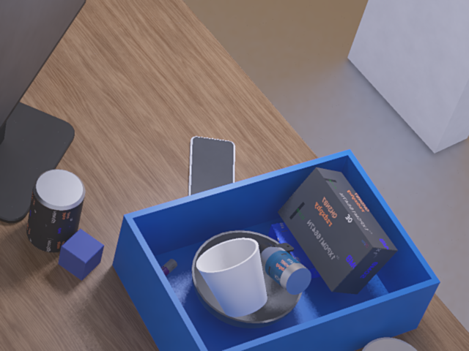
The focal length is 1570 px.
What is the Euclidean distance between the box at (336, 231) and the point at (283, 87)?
1.58 m.
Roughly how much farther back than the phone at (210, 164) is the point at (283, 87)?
1.38 m.
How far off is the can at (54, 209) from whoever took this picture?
2.20 m.
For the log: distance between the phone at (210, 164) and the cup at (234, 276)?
0.33 m.
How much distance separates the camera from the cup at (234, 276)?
2.15 m.
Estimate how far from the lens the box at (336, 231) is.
2.27 m.
